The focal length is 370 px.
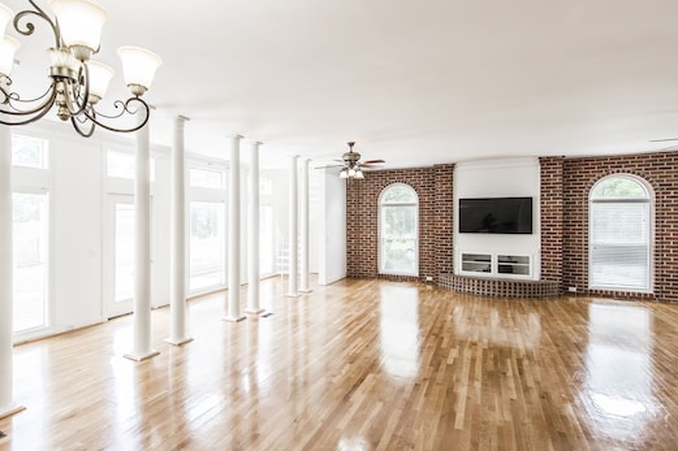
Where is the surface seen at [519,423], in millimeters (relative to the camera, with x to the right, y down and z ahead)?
(1384, 1527, 3004)

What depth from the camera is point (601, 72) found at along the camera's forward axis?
10.9 ft

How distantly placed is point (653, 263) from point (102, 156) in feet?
33.0

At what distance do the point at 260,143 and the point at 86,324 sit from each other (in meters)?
3.84

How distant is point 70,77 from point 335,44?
171 centimetres

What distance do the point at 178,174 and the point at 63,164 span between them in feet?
6.14

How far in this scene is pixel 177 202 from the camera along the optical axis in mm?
4553

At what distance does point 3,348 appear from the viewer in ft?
9.35

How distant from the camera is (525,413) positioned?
3143mm

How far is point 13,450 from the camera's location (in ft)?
7.81

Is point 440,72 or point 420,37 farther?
point 440,72

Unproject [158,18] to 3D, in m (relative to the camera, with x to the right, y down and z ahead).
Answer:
(-1.14, -1.30, 2.21)

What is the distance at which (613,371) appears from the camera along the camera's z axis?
411 centimetres

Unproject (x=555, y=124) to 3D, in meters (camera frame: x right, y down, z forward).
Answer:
(2.87, -1.37, 5.15)

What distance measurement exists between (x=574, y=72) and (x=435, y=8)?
1811 millimetres

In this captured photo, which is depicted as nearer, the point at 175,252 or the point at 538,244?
the point at 175,252

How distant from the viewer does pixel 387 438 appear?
270 centimetres

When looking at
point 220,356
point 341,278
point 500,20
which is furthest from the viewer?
point 341,278

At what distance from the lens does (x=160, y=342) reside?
459 centimetres

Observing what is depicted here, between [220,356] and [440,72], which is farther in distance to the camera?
[220,356]

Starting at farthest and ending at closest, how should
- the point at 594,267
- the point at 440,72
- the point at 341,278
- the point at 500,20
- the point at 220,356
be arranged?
the point at 341,278 → the point at 594,267 → the point at 220,356 → the point at 440,72 → the point at 500,20

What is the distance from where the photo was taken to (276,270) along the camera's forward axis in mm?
9859

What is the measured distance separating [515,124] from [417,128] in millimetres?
1287
